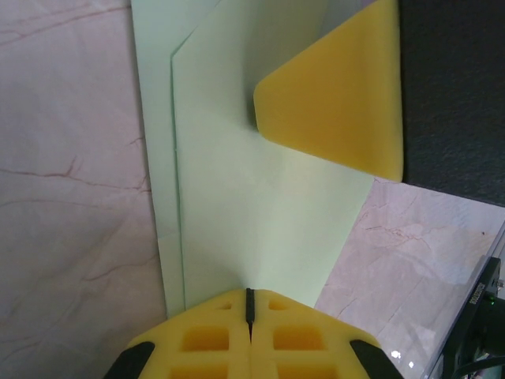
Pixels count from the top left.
You're looking through the wrist camera. How would you move to aim straight at the paper at (269, 209), in cm? A rough figure will do. Return JSON. Count right and down as positive.
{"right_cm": 1, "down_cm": -2}
With 3.9cm more along my pointing direction, would I still be short of the paper at (269, 209)? Return JSON.
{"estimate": false}
